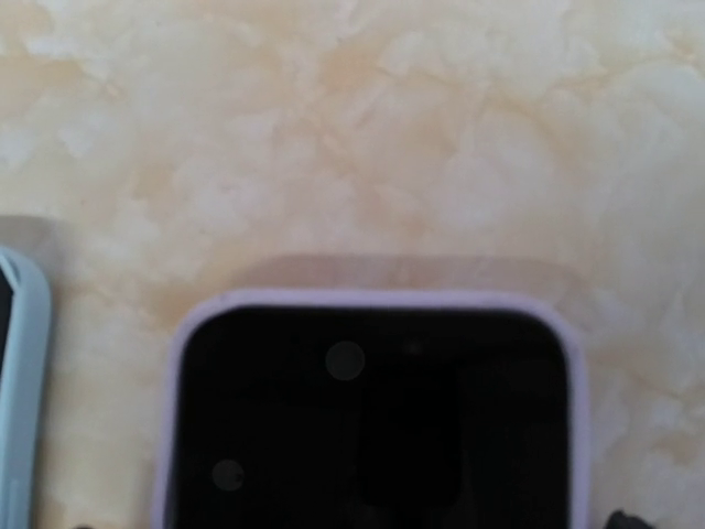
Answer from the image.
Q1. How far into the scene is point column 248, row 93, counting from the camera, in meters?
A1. About 0.125 meters.

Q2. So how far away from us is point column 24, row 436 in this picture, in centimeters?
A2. About 10.2 centimeters.

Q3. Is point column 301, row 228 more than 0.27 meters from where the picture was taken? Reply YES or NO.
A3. NO.

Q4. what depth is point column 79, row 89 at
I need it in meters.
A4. About 0.130 meters.

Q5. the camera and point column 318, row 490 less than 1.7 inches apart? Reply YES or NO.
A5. NO.

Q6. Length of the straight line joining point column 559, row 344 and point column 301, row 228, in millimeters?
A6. About 56 millimeters.

